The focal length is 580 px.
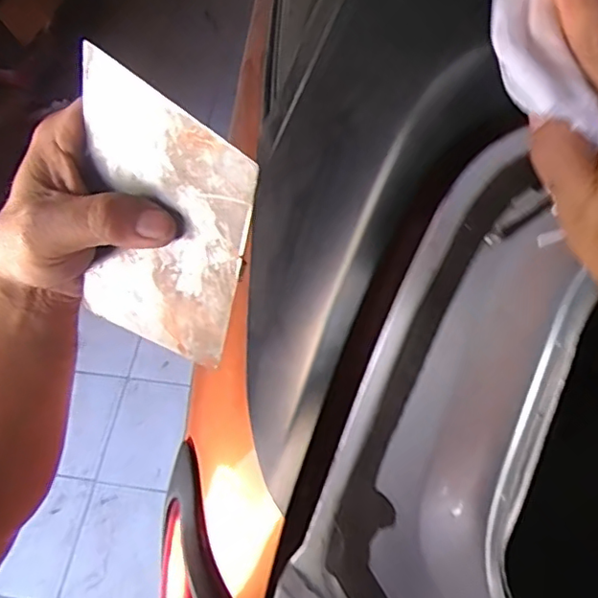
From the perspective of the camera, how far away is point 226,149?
0.768 feet

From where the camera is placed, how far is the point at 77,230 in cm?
25.9

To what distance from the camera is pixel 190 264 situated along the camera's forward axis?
27.3cm

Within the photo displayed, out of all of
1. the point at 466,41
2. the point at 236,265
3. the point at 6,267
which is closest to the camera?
the point at 236,265

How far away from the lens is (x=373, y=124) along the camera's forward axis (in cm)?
39.2

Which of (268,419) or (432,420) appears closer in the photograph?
(432,420)

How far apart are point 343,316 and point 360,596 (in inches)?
7.40

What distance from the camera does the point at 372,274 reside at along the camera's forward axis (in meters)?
0.381

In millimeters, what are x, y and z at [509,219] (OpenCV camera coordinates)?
(115, -43, 322)

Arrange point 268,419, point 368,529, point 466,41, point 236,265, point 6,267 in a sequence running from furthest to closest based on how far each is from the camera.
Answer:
point 268,419, point 368,529, point 466,41, point 6,267, point 236,265

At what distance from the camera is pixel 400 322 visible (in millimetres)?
355

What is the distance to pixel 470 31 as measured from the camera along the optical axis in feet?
1.066

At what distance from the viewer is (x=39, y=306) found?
327 millimetres

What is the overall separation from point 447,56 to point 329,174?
12.5 centimetres

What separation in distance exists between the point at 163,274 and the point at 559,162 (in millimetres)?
192

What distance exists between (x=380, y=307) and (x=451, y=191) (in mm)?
82

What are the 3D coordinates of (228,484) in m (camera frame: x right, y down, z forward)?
(-0.073, 0.193, 0.602)

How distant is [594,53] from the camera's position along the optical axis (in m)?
0.264

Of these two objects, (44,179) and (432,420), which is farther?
(432,420)

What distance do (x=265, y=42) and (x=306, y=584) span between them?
719 millimetres

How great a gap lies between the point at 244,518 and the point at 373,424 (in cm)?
29.2

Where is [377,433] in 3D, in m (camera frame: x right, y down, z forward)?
(0.049, 0.085, 0.370)

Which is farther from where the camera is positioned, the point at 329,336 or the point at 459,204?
the point at 329,336
